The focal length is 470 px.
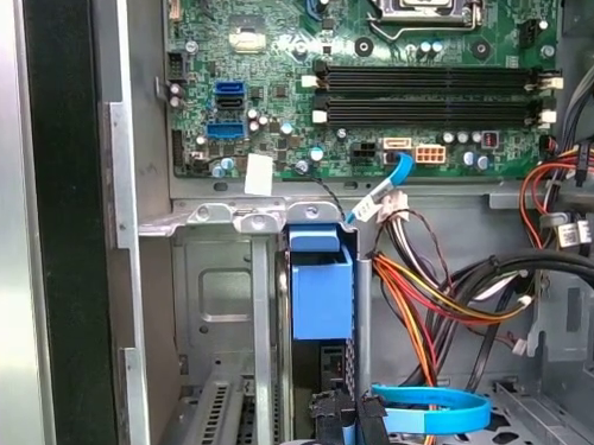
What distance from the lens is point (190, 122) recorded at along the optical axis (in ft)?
0.970

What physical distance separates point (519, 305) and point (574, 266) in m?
0.039

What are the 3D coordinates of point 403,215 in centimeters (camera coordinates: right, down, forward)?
(6.8, -0.4, 29.9)

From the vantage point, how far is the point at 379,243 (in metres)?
0.312

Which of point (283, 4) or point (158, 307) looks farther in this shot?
point (283, 4)

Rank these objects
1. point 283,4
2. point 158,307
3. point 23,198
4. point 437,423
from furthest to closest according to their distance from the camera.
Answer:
1. point 283,4
2. point 158,307
3. point 437,423
4. point 23,198

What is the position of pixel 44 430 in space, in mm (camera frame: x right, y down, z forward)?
(-78, 64, 144)

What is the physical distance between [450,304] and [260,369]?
12.3 cm

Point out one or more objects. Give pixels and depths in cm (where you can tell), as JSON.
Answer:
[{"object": "disk", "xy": [323, 291], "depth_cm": 16.4}, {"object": "flat blue cable", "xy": [431, 408]}]

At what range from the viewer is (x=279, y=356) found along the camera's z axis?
0.572 feet

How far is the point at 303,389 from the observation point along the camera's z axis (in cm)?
17.1

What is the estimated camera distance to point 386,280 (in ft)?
0.872

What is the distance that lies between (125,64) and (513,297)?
0.946 ft

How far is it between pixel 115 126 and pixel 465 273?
0.212 meters

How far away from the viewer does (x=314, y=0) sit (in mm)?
294

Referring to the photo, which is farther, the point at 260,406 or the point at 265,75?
the point at 265,75

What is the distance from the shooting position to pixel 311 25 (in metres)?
0.295

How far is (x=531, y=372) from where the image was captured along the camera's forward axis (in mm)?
331
